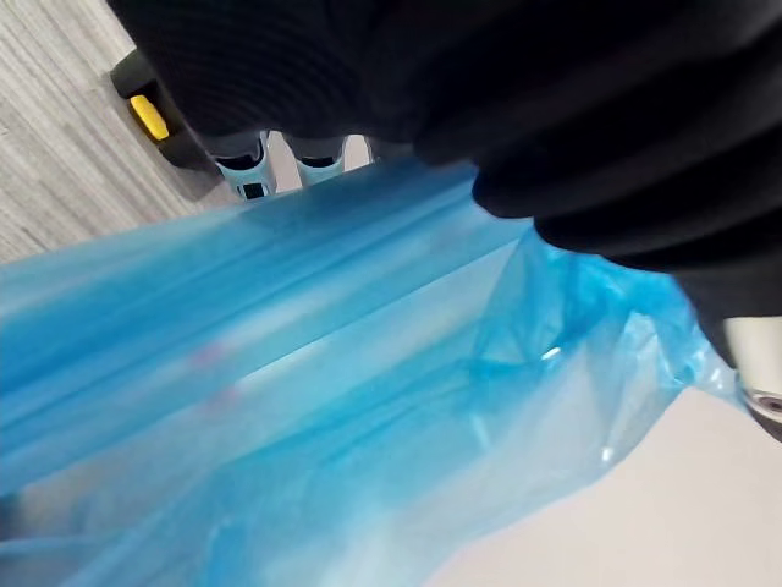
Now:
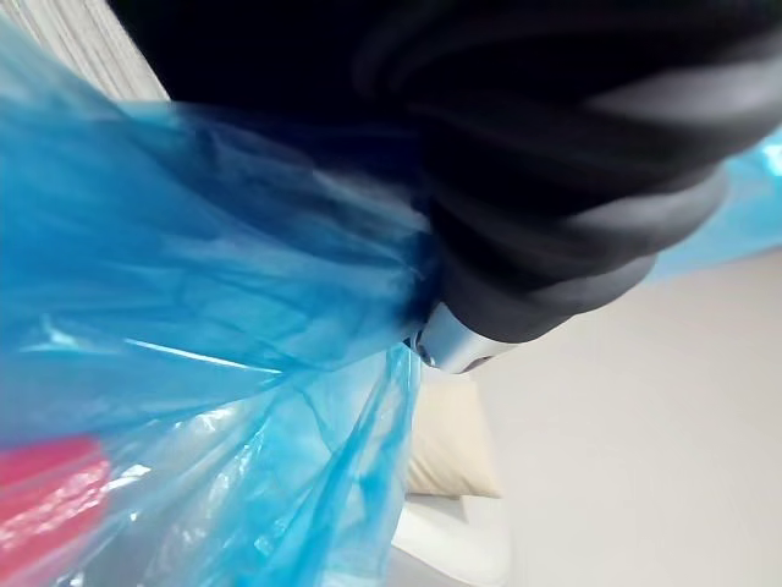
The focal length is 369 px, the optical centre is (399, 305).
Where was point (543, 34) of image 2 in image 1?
on the gripper
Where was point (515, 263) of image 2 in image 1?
on the gripper
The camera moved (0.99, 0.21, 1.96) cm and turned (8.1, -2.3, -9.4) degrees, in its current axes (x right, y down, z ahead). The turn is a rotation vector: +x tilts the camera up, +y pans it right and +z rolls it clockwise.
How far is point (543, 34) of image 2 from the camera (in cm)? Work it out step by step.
Same point in image 1: it moves with the camera, so can't triangulate
Estimated depth ≈ 3.8 cm
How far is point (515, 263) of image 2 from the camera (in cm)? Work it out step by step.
Same point in image 1: it moves with the camera, so can't triangulate
Estimated depth ≈ 6.3 cm
